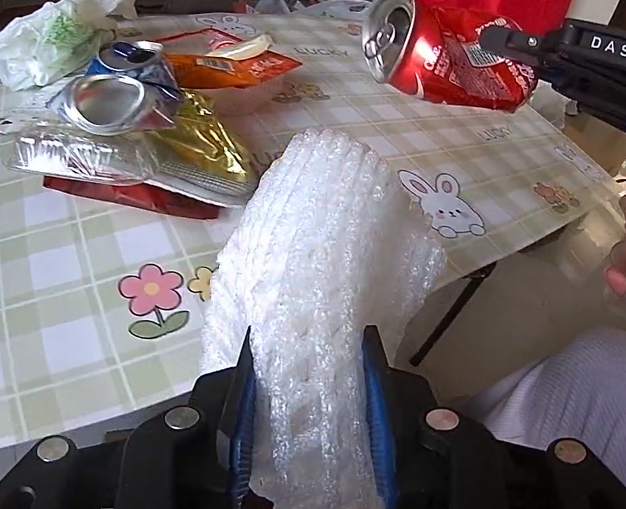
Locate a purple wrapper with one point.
I can't find the purple wrapper in this picture.
Which one is more distant from the lens: the gold wrapper or the spot at pixel 253,404?
The gold wrapper sits farther back.
Give me the range from the camera to the spot at pixel 457,112. In meters, please.
I'd estimate 0.570 m.
Which has the lower depth value, the crushed blue can or the spot at pixel 453,343?
The crushed blue can is nearer.
Give me the depth of the spot at pixel 396,395. In meters, please.
I'd say 0.091 m.
Is there an orange packet in view? Yes or no?
Yes
Point to a white plastic bag, then give the depth in meters.
53,41, 0.295 m
